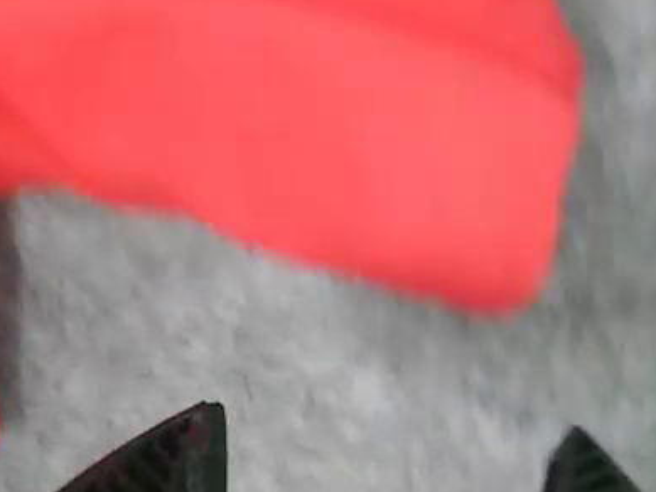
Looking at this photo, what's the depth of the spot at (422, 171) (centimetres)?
Maybe 15.8 centimetres.

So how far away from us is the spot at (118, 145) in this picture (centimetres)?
15.9 centimetres, roughly.

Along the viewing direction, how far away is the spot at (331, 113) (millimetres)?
The spot at (331, 113) sits about 157 millimetres away.

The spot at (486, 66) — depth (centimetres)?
It's 15.6 centimetres away.

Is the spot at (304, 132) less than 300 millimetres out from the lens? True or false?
True.

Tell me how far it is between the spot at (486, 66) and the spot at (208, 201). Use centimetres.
Somewhere around 6.2 centimetres.

